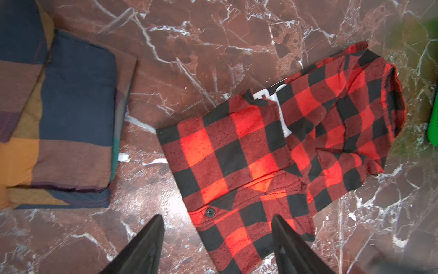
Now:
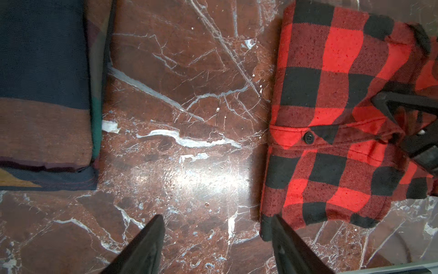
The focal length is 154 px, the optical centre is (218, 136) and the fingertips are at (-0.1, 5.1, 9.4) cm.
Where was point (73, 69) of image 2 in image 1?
[104, 120]
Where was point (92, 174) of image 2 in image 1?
[108, 194]
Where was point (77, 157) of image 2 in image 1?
[99, 181]
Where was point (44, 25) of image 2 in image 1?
[91, 95]
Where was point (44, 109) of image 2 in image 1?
[80, 146]
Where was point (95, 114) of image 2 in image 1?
[115, 149]
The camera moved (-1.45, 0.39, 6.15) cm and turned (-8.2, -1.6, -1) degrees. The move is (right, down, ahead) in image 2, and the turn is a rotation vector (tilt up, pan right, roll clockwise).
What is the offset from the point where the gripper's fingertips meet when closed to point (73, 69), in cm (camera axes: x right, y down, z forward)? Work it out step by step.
In image 1: (104, 120)
Lens distortion: small
With the camera's turn undone = (104, 120) rotated by (8.2, 1.6, 1) degrees = (108, 96)
Disparity in x = 108 - 73 = 35 px
Pixels from centre = 108 - 218 = -110 px
Depth = (focal length * move right - pixels from centre * move ahead) / disparity = (154 * (-1.45) - (-110) * 6.15) / 35 = (-223.3 - (-676.5)) / 35 = 453.2 / 35 = 12.9 cm
Right of the camera ~ -12.2 cm
Down from the camera ~ -5.3 cm
Offset = (right, down, depth) - fingertips = (-12.2, -5.3, 12.9) - (-0.1, 5.1, 9.4) = (-12.1, -10.4, 3.5) cm
Between the fingers? no
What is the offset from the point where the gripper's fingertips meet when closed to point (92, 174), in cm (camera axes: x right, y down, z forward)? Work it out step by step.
In image 1: (108, 194)
Lens distortion: small
With the camera's turn undone = (108, 194) rotated by (8.2, 1.6, 1) degrees = (118, 167)
Disparity in x = 118 - 92 = 26 px
Pixels from centre = 118 - 218 = -100 px
Depth = (focal length * move right - pixels from centre * move ahead) / disparity = (154 * (-1.45) - (-100) * 6.15) / 26 = (-223.3 - (-615)) / 26 = 391.7 / 26 = 15.1 cm
Right of the camera ~ -12.4 cm
Down from the camera ~ 3.5 cm
Offset = (right, down, depth) - fingertips = (-12.4, 3.5, 15.1) - (-0.1, 5.1, 9.4) = (-12.3, -1.6, 5.7) cm
Between the fingers? no
